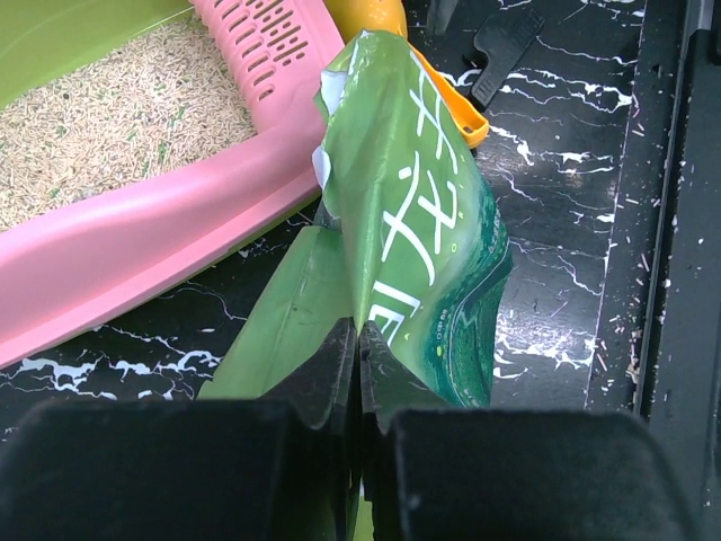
Query: Checking: how far is the spot at column 343, row 28 from my camera right now? Answer in millimeters.
Result: 363 mm.
Query: Find out if the spot at column 653, row 141 is farther than 280 mm from the camera
Result: Yes.
Query: Which of these two is further from the camera: the spot at column 295, row 521, the spot at column 237, row 266?
Result: The spot at column 237, row 266.
Query: Depth estimate for the spot at column 484, row 244, please. Answer in millimeters.
Result: 203 mm.
Query: How far away from the viewer does the spot at column 487, row 130 sit? Answer in millimeters.
Result: 338 mm.
